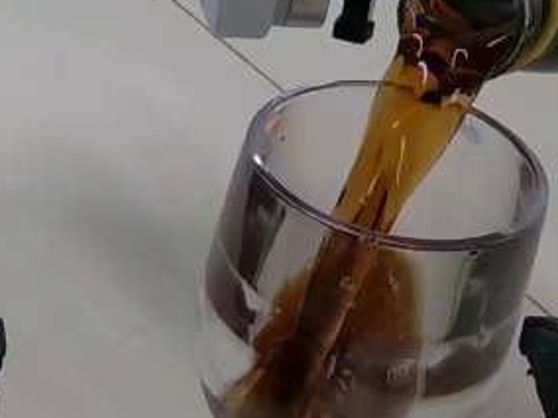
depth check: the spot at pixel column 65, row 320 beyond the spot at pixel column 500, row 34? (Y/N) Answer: Y.
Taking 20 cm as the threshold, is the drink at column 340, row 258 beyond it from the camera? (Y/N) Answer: N.
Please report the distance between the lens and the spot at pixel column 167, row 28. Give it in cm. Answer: 60.4
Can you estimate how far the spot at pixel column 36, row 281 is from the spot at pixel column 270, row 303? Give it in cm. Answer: 23.4
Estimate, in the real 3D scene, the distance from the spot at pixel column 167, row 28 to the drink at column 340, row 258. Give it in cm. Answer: 49.8
